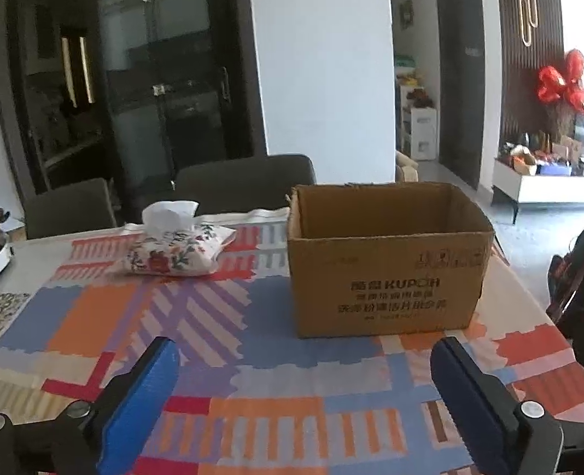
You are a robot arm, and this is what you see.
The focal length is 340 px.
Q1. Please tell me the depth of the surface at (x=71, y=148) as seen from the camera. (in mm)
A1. 2247 millimetres.

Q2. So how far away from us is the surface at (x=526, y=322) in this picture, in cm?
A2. 38.2 centimetres.

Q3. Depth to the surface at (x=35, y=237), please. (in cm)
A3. 88.7 centimetres.

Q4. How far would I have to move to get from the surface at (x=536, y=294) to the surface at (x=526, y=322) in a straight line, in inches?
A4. 57.0 inches.

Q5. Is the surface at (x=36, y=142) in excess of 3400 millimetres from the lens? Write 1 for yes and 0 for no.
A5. 0

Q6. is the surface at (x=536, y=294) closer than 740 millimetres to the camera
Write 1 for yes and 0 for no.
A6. 0

